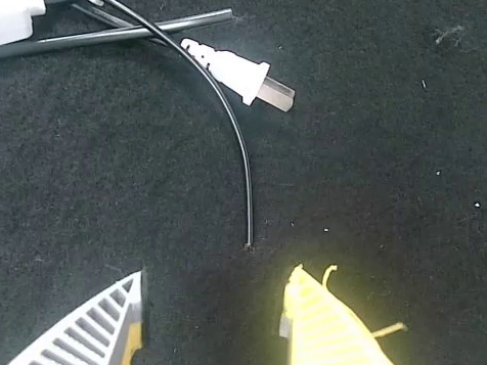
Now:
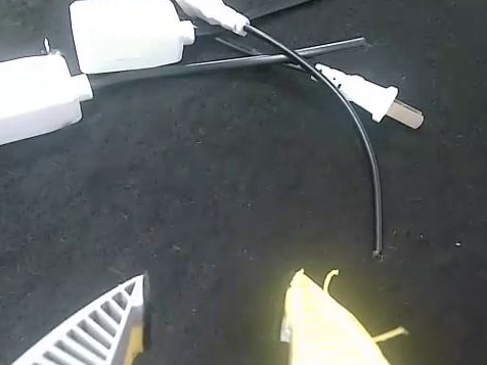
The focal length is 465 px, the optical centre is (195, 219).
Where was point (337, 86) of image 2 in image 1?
[205, 66]
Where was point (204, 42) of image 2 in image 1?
[57, 10]
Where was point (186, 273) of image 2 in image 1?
[51, 286]
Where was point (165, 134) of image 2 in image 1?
[19, 127]
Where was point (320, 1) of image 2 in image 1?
out of view
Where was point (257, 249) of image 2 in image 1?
[126, 253]
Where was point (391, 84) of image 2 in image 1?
[263, 60]
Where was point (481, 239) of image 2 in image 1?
[346, 223]
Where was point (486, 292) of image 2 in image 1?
[348, 276]
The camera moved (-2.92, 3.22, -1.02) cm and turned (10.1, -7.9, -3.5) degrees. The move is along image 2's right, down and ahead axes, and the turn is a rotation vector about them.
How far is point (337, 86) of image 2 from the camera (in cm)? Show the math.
Same point in image 1: (205, 66)
Lens distortion: small
Without the rotation = (205, 66) rotated by (-10.1, 7.9, 3.5) degrees = (275, 154)
Shift in y = 154 - 86 = 68 px
Pixels from centre = 154 - 219 = -65 px
Depth = (focal length * move down - pixels from centre * move ahead) / shift = (465 * 3.22 - (-65) * (-1.02)) / 68 = (1497.3 - 66.3) / 68 = 1431 / 68 = 21.0 cm
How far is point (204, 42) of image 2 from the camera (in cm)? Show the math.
Same point in image 1: (57, 10)
Lens distortion: small
Without the rotation = (57, 10) rotated by (-10.1, 7.9, 3.5) degrees = (140, 101)
Shift in x = 140 - 204 = -64 px
Pixels from centre = 140 - 195 = -55 px
Depth = (focal length * move right - pixels from centre * move ahead) / shift = (465 * (-2.92) - (-55) * (-1.02)) / (-64) = (-1357.8 - 56.1) / (-64) = -1413.9 / (-64) = 22.1 cm
